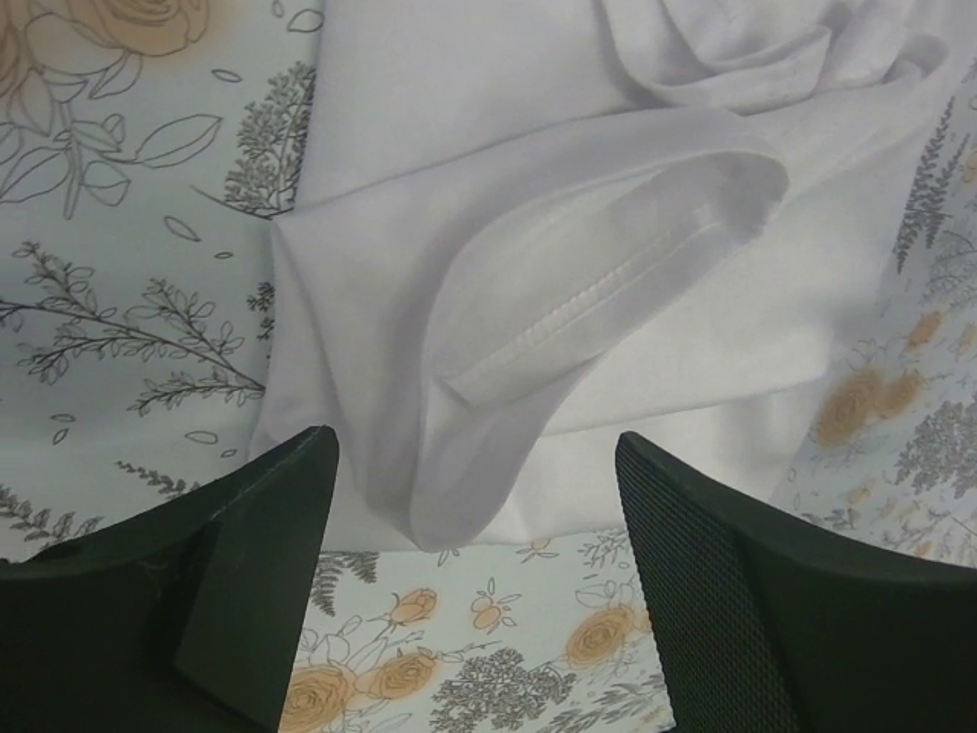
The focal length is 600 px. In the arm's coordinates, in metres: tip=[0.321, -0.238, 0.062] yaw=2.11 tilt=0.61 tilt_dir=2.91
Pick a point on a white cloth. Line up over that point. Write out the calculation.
White cloth: pixel (513, 286)
Spot straight below the gripper: (422, 388)
Offset right in the image ~ 0.029 m
Offset up in the image ~ 0.028 m
Image right, in the arm's axes = (cos(yaw), sin(yaw)) = (cos(2.11), sin(2.11)) = (-0.513, 0.858)
Image up, in the arm's axes = (-sin(yaw), cos(yaw)) = (-0.858, -0.513)
Move = offset right * image right + offset up * image up = 0.029 * (-0.513, 0.858) + 0.028 * (-0.858, -0.513) = (-0.039, 0.011) m
New position = tip + move = (0.321, -0.238) + (-0.039, 0.011) = (0.282, -0.227) m
Length of the move = sqrt((-0.039)**2 + 0.011**2) = 0.041 m
Lined up before the move (within 0.02 m)? 0.041 >= 0.02, so no
